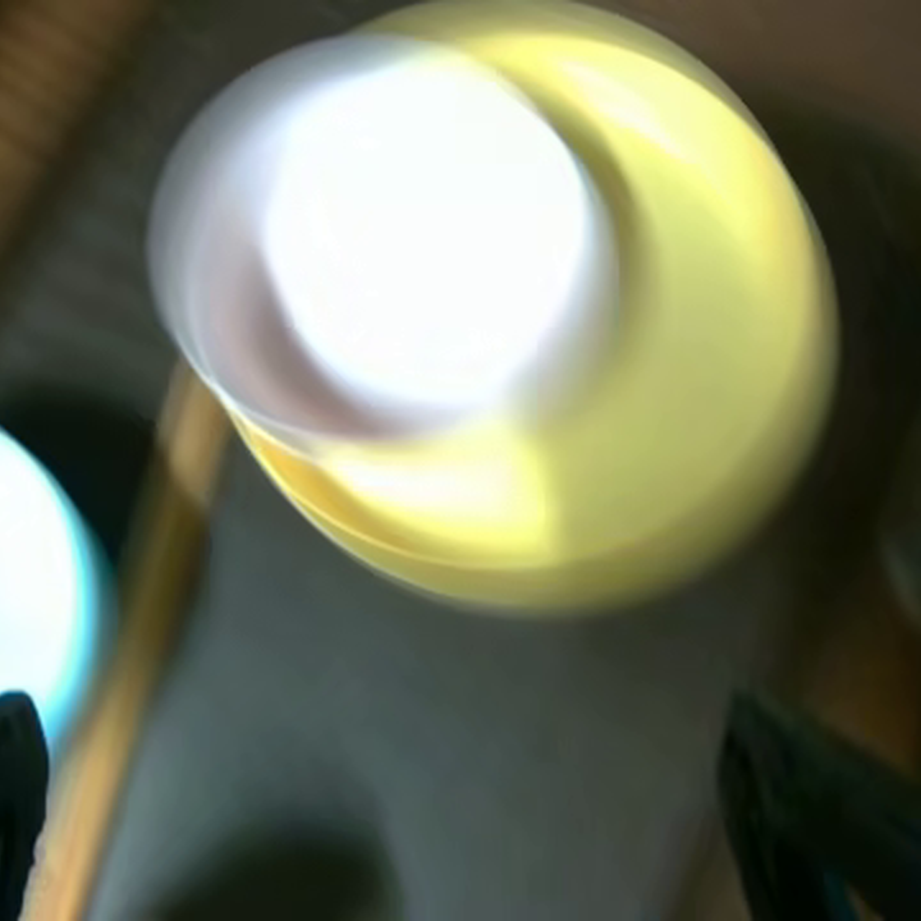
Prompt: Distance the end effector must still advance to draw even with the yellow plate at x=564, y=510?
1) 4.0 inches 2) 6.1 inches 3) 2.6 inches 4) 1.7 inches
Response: 2)

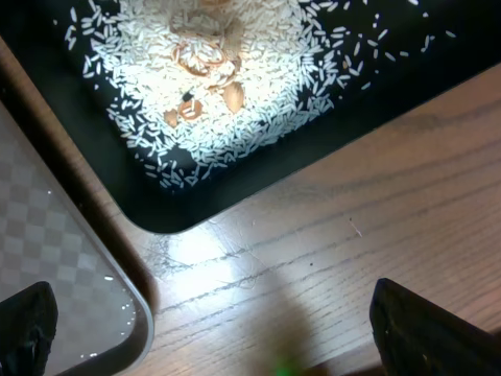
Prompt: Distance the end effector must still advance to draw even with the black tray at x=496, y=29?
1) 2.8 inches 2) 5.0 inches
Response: 2)

